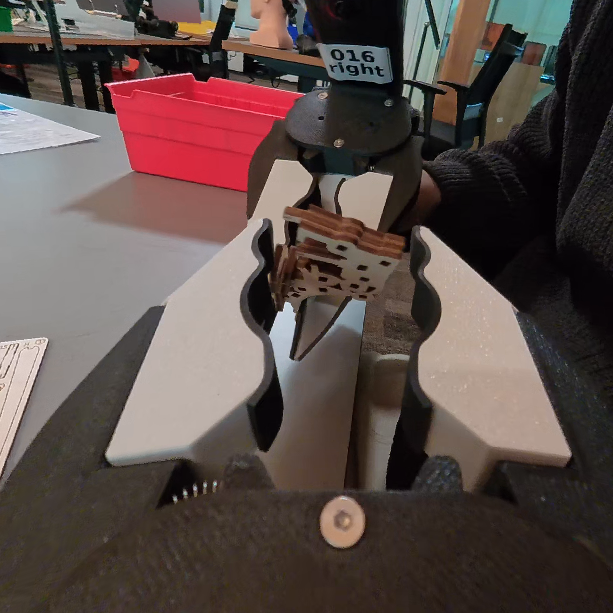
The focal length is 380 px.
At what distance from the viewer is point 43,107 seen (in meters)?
0.70

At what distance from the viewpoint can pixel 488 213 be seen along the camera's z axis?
29.1 centimetres

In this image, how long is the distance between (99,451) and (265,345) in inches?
1.31

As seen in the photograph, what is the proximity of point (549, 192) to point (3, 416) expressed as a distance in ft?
1.27

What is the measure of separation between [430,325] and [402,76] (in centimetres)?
17.0

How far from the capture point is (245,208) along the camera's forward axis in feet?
1.47

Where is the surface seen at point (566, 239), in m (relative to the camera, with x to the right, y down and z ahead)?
(0.164, -0.042, 0.217)

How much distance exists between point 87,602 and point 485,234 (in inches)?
12.58

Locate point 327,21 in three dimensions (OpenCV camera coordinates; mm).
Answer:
(10, -136, 166)

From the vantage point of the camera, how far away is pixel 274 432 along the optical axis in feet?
0.27

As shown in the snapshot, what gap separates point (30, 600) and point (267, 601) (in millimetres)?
30

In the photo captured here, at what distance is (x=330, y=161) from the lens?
0.20 metres

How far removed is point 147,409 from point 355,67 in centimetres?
20.0

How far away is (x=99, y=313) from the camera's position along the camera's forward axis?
0.936 feet

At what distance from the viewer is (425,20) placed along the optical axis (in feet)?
12.52

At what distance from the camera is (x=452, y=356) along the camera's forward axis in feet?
0.26

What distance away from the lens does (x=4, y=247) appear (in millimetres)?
338

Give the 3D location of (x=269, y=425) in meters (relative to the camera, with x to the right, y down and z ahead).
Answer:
(-0.007, 0.023, 0.079)
